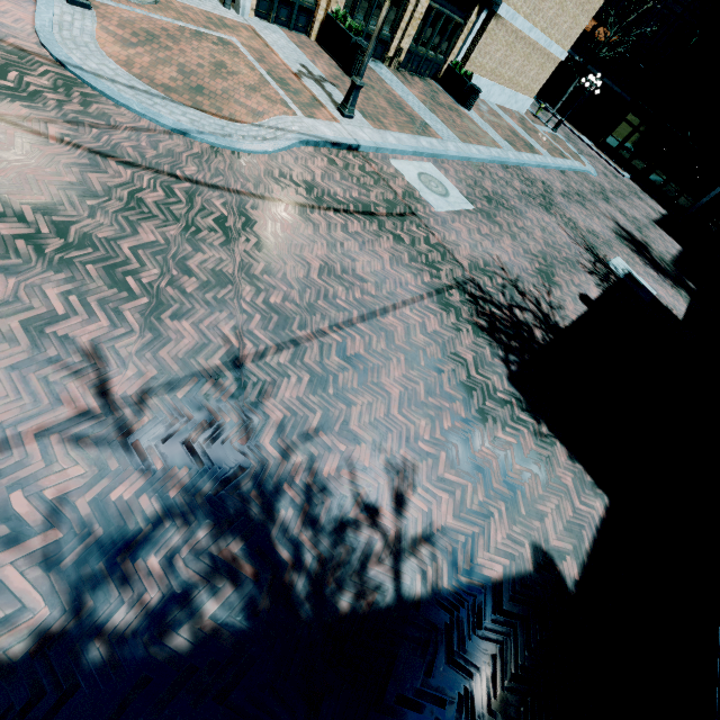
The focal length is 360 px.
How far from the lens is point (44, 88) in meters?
5.39

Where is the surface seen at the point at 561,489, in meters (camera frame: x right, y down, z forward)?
(3.11, 2.00, 5.54)

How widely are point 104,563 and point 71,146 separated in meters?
5.43

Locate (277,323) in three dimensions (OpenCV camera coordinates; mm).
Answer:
(-1121, -496, 4879)

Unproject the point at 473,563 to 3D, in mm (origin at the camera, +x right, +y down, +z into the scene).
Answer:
(1316, 2364, 4191)

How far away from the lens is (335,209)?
712 centimetres

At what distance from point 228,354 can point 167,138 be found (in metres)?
4.38

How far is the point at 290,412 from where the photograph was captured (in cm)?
423

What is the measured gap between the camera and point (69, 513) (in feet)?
9.41

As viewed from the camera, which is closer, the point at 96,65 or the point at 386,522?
the point at 386,522

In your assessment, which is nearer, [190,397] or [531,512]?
[190,397]

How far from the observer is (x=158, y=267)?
4.54m

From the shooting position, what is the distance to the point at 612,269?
13484 millimetres

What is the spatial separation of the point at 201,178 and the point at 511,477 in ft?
22.0

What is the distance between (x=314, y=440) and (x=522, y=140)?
21415 millimetres

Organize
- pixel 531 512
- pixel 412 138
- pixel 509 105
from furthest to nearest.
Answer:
pixel 509 105 → pixel 412 138 → pixel 531 512

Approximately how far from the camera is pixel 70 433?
3.16 meters

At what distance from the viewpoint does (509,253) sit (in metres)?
9.84

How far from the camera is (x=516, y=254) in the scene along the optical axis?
396 inches

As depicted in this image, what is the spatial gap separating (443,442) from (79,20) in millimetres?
9803

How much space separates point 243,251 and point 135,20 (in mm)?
6553

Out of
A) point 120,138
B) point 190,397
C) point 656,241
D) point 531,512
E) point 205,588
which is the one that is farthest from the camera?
point 656,241

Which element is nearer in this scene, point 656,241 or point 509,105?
point 656,241
